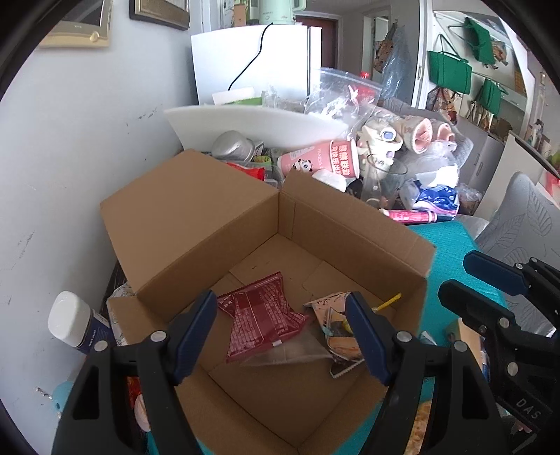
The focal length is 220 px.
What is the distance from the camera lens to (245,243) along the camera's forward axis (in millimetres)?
306

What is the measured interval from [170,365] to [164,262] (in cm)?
17.7

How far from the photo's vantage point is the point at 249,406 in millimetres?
185

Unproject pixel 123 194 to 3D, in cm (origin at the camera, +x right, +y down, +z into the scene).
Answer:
(-28.0, -7.7, 30.9)

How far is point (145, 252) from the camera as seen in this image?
0.220m

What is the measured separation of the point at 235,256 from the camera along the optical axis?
0.302 metres

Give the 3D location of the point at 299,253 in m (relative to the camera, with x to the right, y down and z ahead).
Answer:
(0.033, 0.027, 0.335)

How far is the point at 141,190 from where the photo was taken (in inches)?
12.26

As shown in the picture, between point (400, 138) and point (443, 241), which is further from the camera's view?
point (400, 138)

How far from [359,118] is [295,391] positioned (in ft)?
1.823

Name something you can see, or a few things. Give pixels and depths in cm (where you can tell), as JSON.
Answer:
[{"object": "colourful snack packet", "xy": [338, 333], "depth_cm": 22.7}, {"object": "pink panda cup", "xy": [320, 161], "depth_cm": 42.2}, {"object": "white-capped bottle", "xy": [75, 326]}, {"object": "dark red snack packet", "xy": [263, 315], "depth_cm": 21.6}, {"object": "open cardboard box", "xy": [196, 224], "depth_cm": 25.3}]

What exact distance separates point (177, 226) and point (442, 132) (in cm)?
61.8

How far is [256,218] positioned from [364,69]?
3.033 meters

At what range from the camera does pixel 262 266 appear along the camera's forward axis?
1.040 feet

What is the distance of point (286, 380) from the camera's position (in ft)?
0.684

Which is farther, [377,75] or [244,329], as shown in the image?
[377,75]

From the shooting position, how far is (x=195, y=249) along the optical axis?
23.0cm

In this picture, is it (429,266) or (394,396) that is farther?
(429,266)
